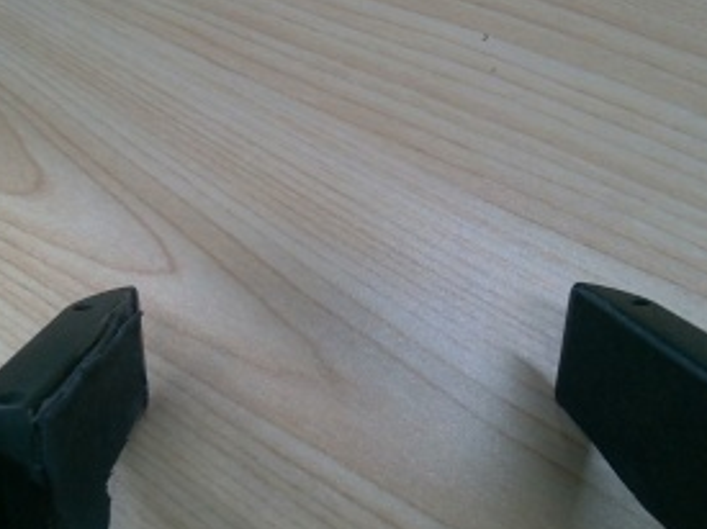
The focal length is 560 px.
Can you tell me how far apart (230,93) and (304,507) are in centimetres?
10.1

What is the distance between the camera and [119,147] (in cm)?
13.2

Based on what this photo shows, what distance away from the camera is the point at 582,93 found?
0.152 m

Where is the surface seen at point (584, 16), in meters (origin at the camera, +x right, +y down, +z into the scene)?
(0.066, -0.071, 0.167)

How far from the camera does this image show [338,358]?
11.1 centimetres

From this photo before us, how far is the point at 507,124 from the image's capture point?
0.145 meters

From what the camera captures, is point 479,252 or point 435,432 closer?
point 435,432

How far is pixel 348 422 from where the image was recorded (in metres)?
0.105

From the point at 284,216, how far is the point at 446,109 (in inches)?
2.06

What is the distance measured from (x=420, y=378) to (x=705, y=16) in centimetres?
14.2

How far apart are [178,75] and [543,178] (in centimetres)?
9.6

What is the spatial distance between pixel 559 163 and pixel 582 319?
0.205 feet

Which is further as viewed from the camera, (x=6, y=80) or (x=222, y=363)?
(x=6, y=80)

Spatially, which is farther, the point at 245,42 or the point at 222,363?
the point at 245,42

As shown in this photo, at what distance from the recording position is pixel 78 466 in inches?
2.53

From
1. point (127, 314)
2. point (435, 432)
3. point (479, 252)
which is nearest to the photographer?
point (127, 314)

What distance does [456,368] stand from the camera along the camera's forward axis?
112 mm

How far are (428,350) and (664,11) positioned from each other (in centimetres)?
13.1

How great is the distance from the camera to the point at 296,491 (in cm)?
9.8

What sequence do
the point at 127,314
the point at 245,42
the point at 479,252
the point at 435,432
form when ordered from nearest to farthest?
the point at 127,314 → the point at 435,432 → the point at 479,252 → the point at 245,42

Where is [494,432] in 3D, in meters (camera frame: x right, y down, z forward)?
(0.026, 0.032, 0.106)

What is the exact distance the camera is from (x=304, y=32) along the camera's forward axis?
156 millimetres

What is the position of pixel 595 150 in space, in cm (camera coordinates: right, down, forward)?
(5.9, -2.8, 14.3)
